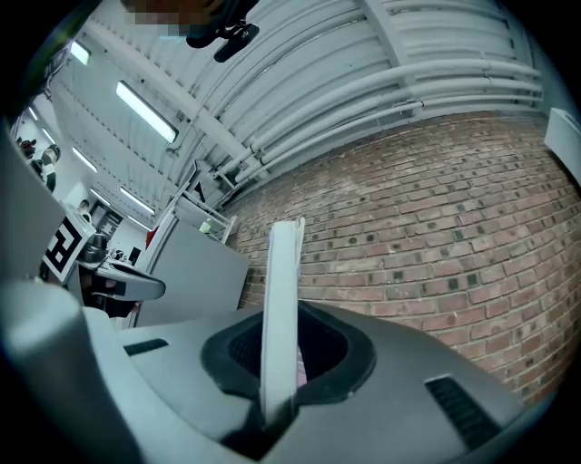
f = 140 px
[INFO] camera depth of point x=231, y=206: 2020mm
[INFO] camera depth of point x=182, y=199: 1032mm
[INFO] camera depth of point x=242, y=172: 1535mm
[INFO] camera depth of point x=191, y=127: 1220mm
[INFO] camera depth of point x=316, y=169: 1140mm
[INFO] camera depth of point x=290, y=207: 1051mm
